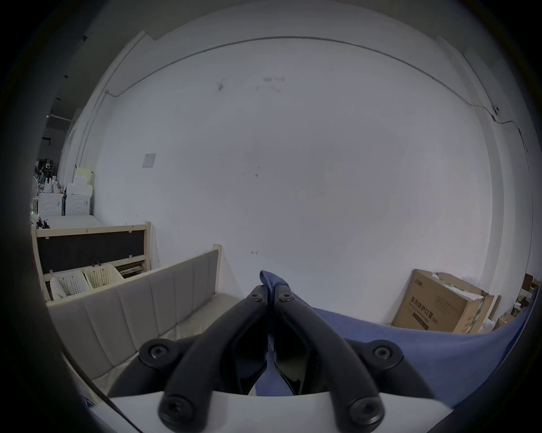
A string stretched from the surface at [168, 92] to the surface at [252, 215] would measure 195.3 centimeters.
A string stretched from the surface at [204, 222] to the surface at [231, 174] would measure 43.4 centimeters.
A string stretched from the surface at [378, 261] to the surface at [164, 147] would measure 214.6 centimeters.
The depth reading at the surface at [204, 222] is 119.8 centimeters.
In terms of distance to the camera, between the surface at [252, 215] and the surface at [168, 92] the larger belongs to the surface at [168, 92].
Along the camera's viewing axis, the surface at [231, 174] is 114.6 centimeters out.
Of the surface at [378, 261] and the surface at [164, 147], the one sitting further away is the surface at [164, 147].
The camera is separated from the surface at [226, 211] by 115.8 centimeters.
